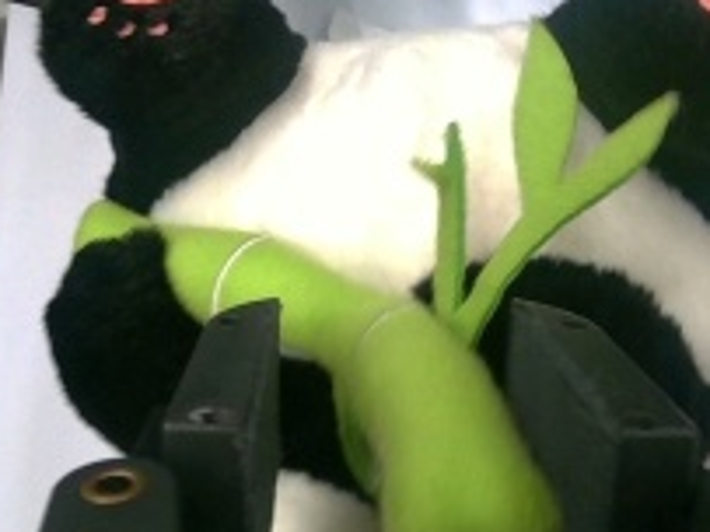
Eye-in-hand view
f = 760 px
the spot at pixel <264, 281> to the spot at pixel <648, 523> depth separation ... 0.064 metres.
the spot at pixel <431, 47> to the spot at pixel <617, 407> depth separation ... 0.079 metres.
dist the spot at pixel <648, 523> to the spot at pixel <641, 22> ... 0.094 metres.
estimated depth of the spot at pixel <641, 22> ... 0.135 metres.
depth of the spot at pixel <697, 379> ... 0.129 metres.
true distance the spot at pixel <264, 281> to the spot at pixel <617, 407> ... 0.074 metres.
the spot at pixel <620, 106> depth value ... 0.139 metres.
